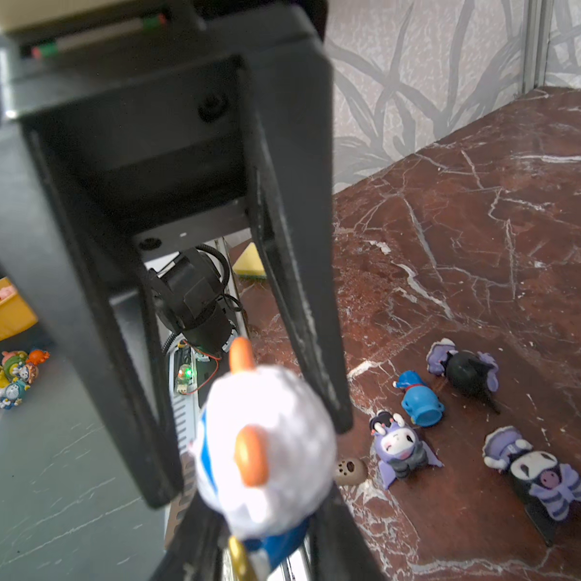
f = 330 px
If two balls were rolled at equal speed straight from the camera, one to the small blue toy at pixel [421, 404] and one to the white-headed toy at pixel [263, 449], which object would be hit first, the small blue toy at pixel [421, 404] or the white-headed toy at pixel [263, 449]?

the white-headed toy

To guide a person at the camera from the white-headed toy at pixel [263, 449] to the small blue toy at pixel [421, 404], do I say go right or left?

right

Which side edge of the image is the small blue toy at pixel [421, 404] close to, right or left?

right

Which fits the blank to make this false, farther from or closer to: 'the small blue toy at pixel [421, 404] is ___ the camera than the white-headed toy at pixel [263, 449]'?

closer to

